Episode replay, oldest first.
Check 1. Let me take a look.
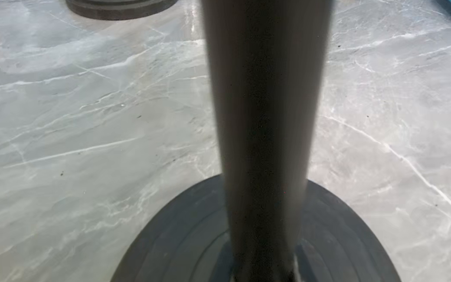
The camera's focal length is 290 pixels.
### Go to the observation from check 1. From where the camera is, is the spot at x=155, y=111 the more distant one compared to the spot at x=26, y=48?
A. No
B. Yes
A.

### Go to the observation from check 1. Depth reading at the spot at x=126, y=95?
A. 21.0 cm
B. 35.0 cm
A.

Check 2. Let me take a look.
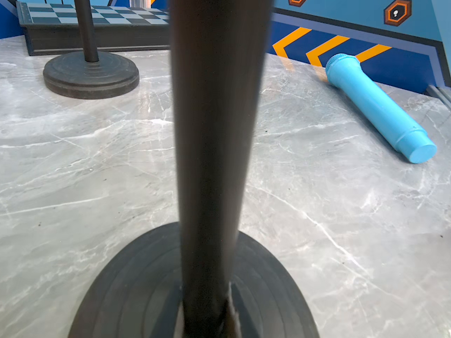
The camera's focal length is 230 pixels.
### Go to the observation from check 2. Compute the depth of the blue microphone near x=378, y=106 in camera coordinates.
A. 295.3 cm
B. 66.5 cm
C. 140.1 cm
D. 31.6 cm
D.

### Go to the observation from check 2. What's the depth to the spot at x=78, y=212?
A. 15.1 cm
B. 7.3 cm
A.

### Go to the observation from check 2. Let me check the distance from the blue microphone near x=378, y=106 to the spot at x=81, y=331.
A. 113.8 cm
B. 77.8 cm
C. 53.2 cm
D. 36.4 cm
D.

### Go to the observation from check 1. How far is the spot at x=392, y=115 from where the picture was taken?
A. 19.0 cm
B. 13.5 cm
A.

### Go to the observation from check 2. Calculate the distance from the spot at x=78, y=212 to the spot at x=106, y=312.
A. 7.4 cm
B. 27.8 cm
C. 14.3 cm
A.

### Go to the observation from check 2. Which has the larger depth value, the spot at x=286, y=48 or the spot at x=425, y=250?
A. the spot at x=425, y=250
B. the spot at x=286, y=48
B.

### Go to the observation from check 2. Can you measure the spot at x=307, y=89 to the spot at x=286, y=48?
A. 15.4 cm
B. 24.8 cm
B.

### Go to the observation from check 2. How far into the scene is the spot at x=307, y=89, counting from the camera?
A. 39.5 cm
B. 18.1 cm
A.

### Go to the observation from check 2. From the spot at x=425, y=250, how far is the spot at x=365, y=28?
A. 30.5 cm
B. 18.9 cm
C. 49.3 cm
C.

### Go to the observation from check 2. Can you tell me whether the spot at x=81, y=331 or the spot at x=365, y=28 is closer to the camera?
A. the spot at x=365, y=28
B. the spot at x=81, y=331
B.

